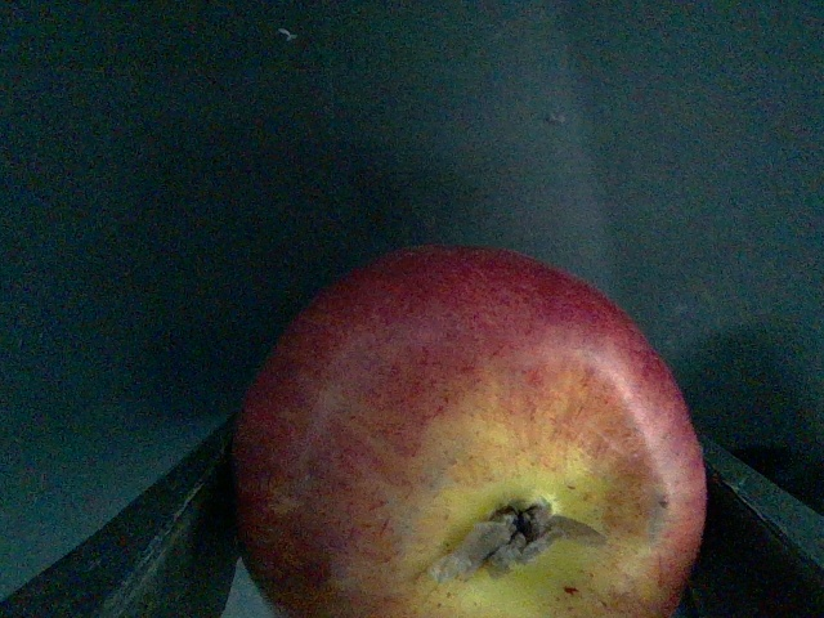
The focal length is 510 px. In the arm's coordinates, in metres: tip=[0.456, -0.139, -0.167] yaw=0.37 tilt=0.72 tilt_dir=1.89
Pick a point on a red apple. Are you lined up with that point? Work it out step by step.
Red apple: pixel (470, 439)
Spot straight below the gripper: (452, 430)
Gap right in the image: about -0.002 m
Gap up in the image: about 0.000 m
Image right, in the arm's axes = (cos(yaw), sin(yaw)) = (cos(0.37), sin(0.37)) = (0.932, 0.362)
Image up, in the arm's axes = (-sin(yaw), cos(yaw)) = (-0.362, 0.932)
Move = gap right * image right + gap up * image up = -0.002 * (0.932, 0.362) + 0.000 * (-0.362, 0.932) = (-0.002, -0.001) m
New position = tip + move = (0.456, -0.139) + (-0.002, -0.001) = (0.454, -0.140) m
Length of the move = sqrt((-0.002)^2 + (-0.001)^2) = 0.002 m
Lined up (within 0.02 m)? 0.002 < 0.02, so yes
